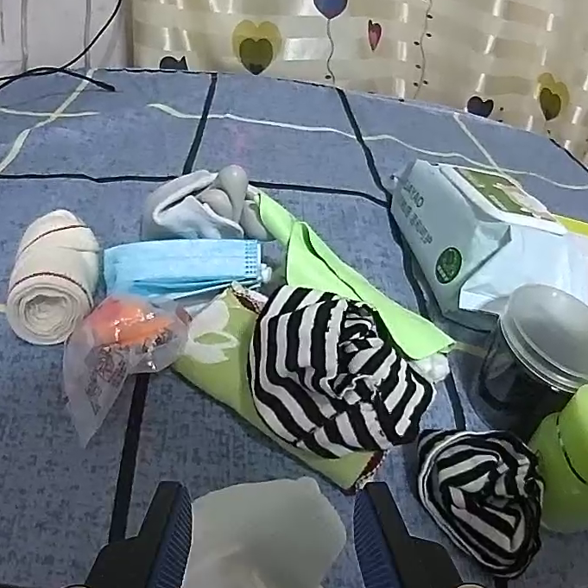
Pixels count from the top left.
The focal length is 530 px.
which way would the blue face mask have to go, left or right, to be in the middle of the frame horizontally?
right
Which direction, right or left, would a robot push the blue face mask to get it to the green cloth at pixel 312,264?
right
